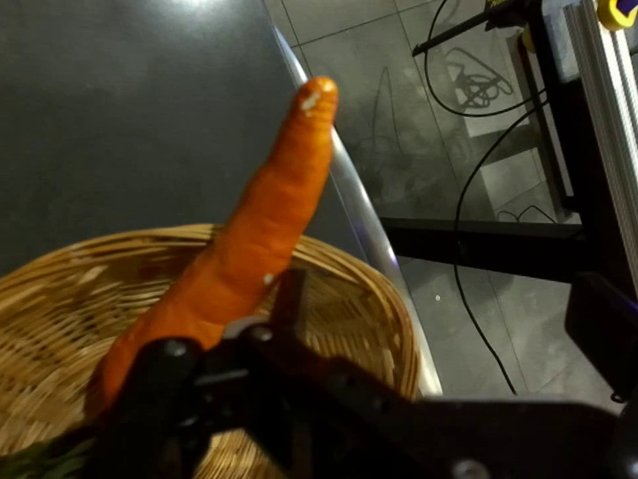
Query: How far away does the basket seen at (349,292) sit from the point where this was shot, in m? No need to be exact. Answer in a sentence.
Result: Looking through the camera, the basket seen at (349,292) is about 0.2 m away.
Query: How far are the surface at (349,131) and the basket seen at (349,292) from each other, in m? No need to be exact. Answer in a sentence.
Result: The straight-line distance between the surface at (349,131) and the basket seen at (349,292) is 1.1 m.
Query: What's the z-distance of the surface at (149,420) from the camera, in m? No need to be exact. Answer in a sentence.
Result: The surface at (149,420) is at a depth of 0.1 m.
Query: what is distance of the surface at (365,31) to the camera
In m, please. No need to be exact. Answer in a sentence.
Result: The surface at (365,31) lies at roughly 1.3 m from the camera.
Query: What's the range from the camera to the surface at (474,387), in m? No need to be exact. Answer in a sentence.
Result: The distance from the camera to the surface at (474,387) is 1.5 m.
